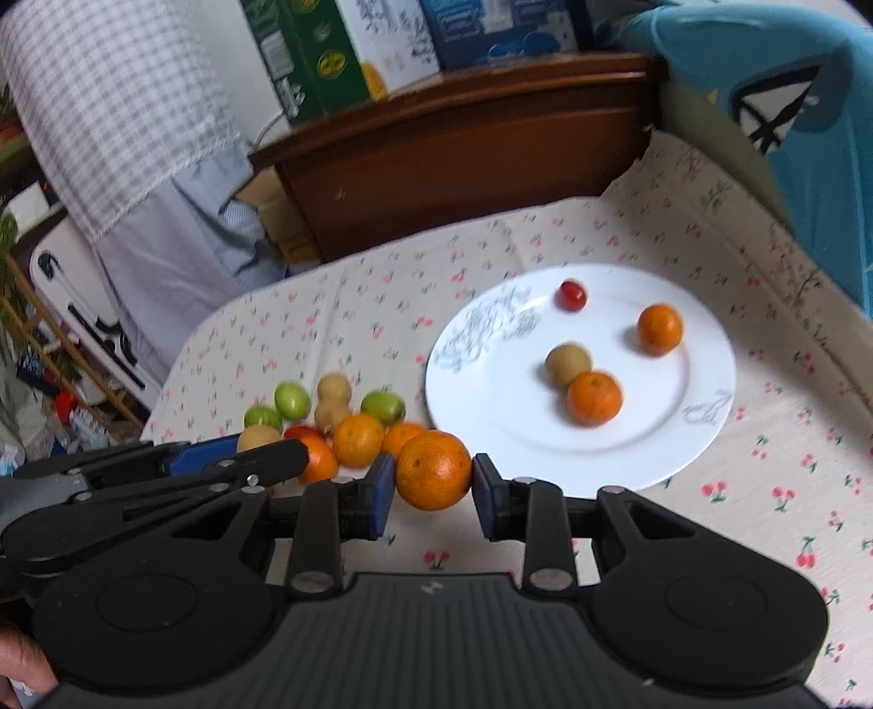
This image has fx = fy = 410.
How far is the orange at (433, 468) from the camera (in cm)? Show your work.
Physical span ≈ 2.8 cm
Edge pixels: (433, 431), (433, 510)
Span in pixels = 510 − 431 = 79 px
Depth = focal length × physical span ÷ span in pixels = 410 × 2.8 ÷ 79 = 14.5 cm
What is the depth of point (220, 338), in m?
0.437
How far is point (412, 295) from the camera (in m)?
0.371
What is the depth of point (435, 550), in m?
0.199
